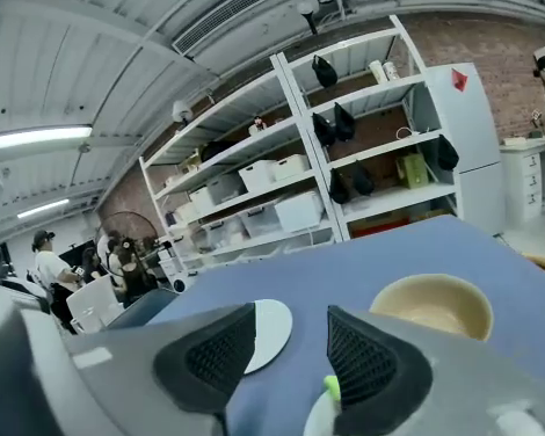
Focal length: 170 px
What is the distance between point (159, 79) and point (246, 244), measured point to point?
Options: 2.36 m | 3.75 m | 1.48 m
2.36 m
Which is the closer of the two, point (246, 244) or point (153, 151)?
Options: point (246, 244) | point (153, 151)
point (246, 244)
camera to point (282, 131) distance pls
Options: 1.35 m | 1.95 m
1.35 m
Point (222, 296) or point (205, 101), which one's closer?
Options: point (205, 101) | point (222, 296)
point (222, 296)
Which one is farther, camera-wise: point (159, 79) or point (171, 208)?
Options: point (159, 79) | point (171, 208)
point (171, 208)
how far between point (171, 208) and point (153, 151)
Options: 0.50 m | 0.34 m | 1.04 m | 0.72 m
1.04 m
